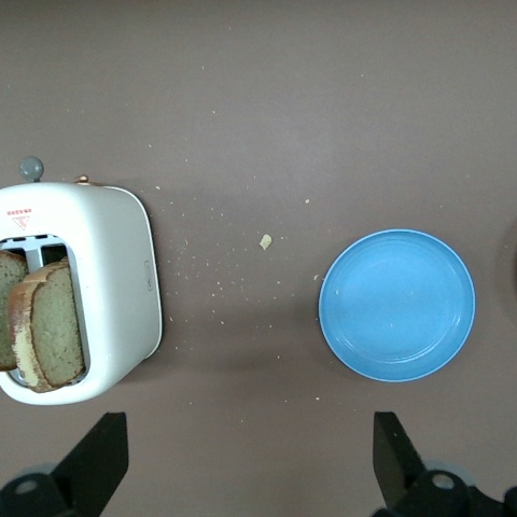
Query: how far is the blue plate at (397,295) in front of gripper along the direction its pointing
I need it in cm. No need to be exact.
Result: Around 39 cm to go.
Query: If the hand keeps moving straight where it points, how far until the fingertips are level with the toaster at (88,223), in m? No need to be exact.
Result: Around 0.24 m to go.
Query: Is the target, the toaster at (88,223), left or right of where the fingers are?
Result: Going by the photo, left.
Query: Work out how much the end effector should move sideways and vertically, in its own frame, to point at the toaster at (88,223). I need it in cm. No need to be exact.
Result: The gripper should go 17 cm left and 8 cm up.
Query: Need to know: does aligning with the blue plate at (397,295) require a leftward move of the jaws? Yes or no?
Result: No
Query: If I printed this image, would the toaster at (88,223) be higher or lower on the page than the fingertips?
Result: The toaster at (88,223) is higher in the image.
